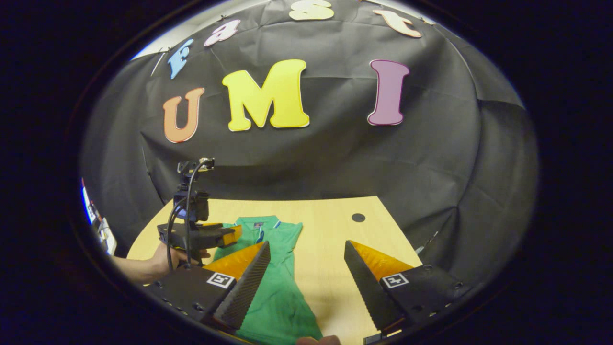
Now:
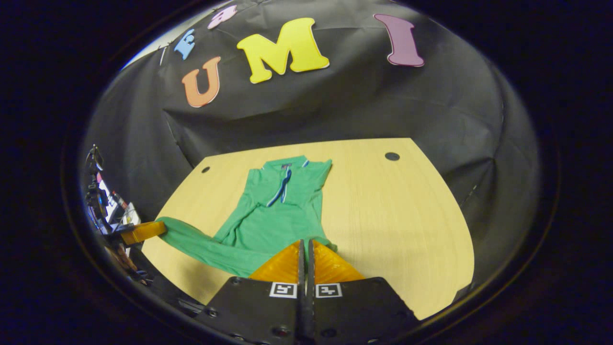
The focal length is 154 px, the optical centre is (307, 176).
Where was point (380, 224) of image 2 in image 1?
[346, 281]
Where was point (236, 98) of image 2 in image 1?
[212, 144]
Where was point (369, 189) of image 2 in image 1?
[337, 251]
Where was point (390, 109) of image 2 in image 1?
[360, 170]
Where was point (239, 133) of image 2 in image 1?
[211, 179]
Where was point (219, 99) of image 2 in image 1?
[195, 140]
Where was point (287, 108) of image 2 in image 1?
[261, 163]
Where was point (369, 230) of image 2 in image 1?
[337, 286]
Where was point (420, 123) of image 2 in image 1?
[388, 181]
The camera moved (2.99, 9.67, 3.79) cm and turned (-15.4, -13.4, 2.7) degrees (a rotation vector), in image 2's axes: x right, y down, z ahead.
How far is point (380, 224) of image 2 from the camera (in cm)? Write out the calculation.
Same point in image 1: (346, 281)
Lens distortion: too large to triangulate
Depth by eye: about 30.3 cm
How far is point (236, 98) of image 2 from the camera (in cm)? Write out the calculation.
Same point in image 1: (212, 144)
Lens distortion: too large to triangulate
Depth by eye: about 57.1 cm
